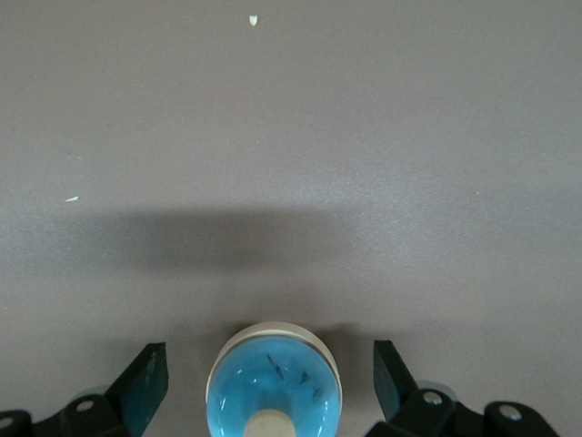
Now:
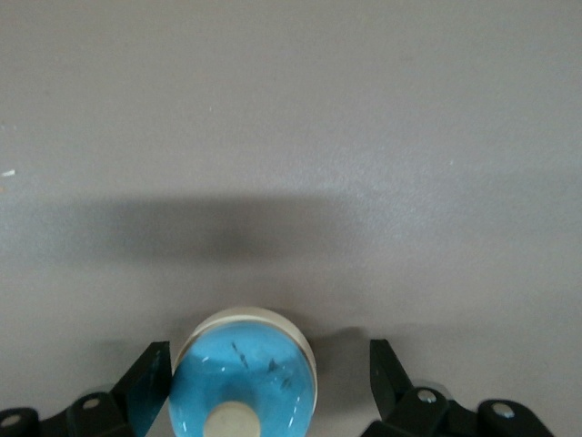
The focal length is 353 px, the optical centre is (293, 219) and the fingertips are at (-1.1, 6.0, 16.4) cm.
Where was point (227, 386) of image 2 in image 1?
[263, 395]
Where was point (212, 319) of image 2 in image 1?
[244, 332]
